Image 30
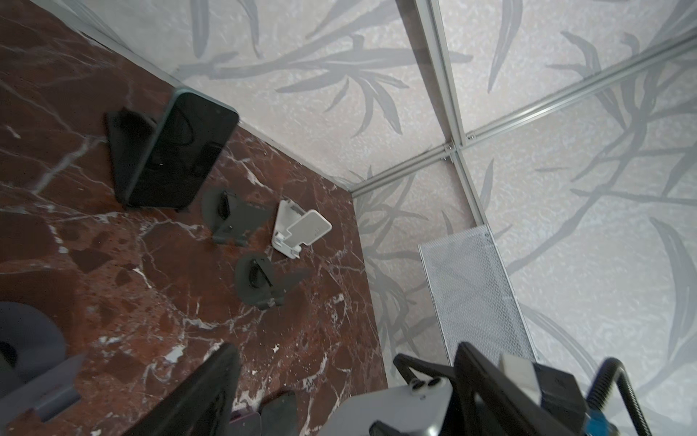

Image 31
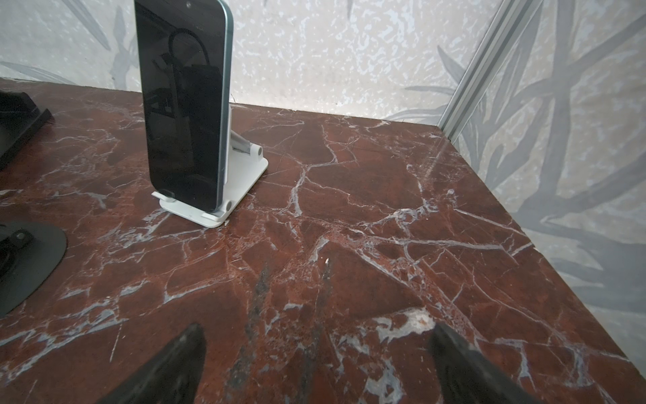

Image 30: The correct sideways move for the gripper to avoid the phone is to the right.
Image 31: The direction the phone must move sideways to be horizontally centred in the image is right.
